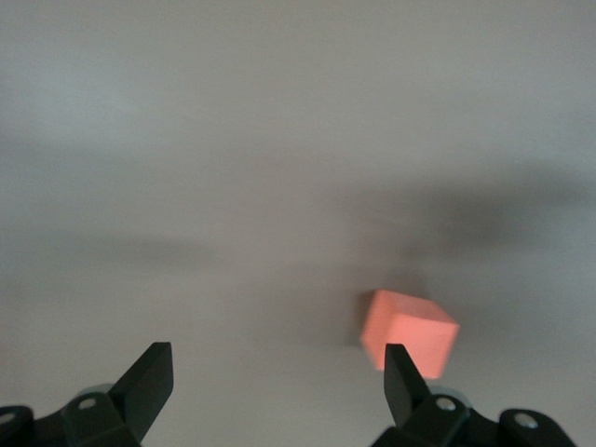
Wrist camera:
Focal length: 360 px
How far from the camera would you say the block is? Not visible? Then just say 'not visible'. 33 cm.
